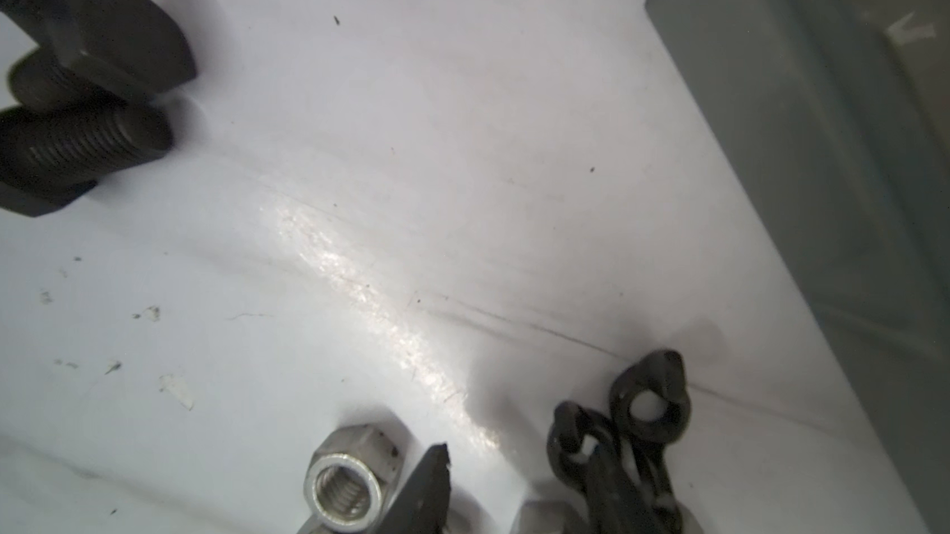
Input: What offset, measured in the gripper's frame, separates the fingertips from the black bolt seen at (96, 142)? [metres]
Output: Left by 0.107 meters, up by 0.071 meters, forward by 0.033 meters.
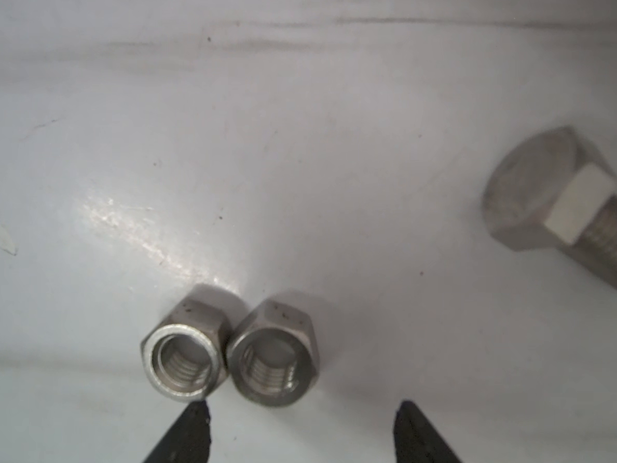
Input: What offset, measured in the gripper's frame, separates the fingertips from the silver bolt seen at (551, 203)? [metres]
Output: Right by 0.049 meters, up by 0.061 meters, forward by 0.002 meters.
